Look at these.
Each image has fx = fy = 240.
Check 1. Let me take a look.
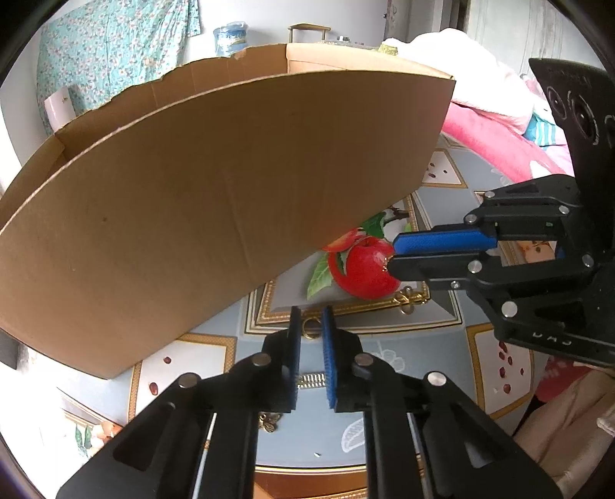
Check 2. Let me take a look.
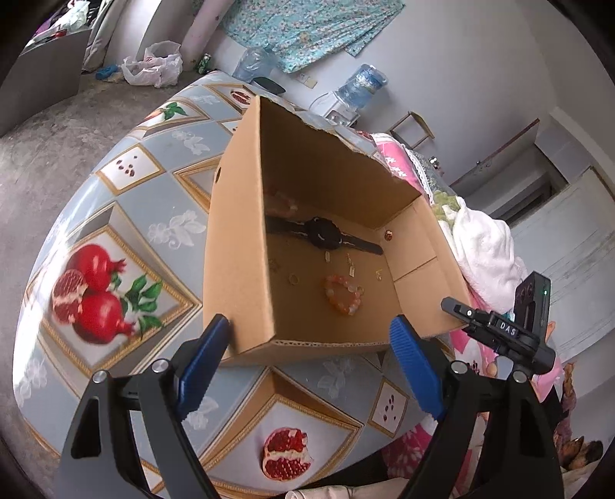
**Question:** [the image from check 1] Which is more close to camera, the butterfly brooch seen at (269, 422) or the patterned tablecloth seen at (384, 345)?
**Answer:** the butterfly brooch

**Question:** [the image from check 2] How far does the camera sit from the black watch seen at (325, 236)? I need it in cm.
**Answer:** around 29.5cm

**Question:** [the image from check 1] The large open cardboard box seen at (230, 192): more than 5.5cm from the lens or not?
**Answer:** yes

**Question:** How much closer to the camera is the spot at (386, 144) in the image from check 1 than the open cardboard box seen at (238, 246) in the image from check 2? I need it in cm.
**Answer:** 2.2cm

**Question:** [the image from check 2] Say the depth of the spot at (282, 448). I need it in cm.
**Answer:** around 15.2cm

